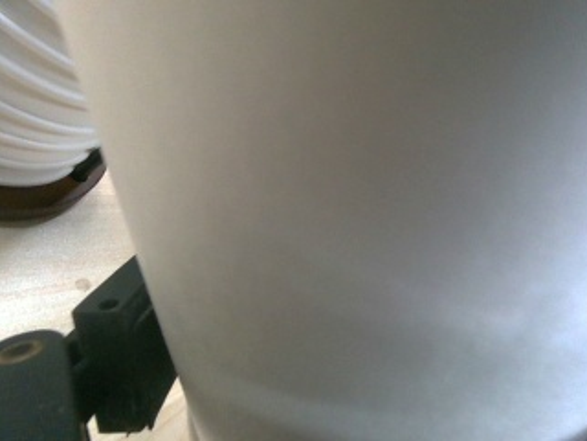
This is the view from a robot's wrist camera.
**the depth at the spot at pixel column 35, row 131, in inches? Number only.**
5.7

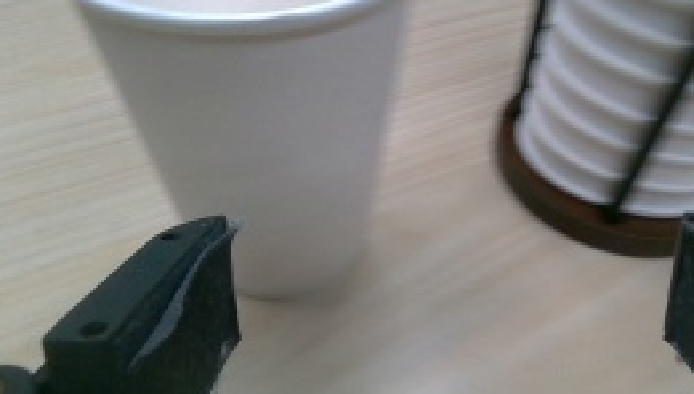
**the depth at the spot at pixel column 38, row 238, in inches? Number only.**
8.5

